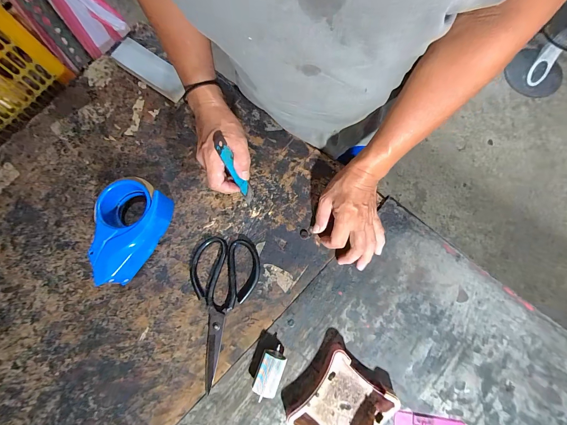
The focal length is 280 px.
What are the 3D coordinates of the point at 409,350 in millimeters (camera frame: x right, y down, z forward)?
(185, 202, 404)

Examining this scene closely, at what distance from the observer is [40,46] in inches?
22.92

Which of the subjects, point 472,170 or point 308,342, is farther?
point 472,170

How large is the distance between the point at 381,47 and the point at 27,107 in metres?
0.74

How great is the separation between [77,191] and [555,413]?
80.0cm

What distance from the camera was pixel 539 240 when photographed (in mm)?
1201

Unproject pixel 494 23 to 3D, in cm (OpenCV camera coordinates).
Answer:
(19.9, -17.9, 26.0)

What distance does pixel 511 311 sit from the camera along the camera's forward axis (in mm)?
408

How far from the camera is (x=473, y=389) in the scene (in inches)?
15.28

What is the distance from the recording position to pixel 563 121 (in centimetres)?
134.2

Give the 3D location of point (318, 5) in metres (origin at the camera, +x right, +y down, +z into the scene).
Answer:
(0.026, -0.156, 0.208)

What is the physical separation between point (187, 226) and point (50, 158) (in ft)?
0.93

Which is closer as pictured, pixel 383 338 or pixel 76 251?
pixel 383 338

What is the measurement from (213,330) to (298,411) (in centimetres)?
15.8

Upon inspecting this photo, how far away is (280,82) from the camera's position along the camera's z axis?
307 mm

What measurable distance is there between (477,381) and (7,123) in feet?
3.24

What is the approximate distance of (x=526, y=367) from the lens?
1.290 feet

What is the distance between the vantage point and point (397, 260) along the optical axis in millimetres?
435

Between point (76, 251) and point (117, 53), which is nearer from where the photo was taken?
point (76, 251)

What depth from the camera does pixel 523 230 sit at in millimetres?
1212

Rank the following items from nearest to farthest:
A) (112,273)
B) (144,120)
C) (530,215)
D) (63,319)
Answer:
(112,273), (63,319), (144,120), (530,215)

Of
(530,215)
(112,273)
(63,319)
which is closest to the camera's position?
(112,273)

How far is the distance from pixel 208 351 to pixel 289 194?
27.4 centimetres
